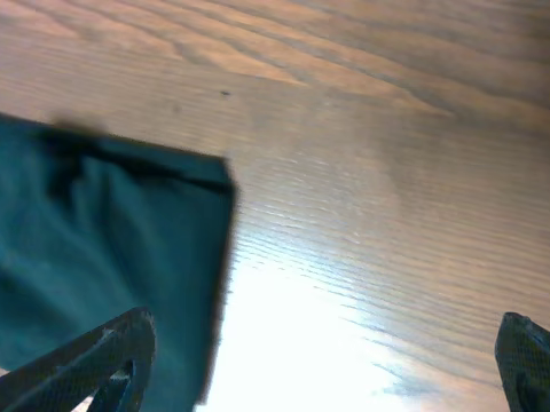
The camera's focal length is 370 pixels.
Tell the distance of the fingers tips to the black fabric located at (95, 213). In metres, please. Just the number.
0.249

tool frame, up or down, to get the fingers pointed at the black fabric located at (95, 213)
down

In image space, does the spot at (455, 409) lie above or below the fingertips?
below

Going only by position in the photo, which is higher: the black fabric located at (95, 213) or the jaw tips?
the black fabric located at (95, 213)

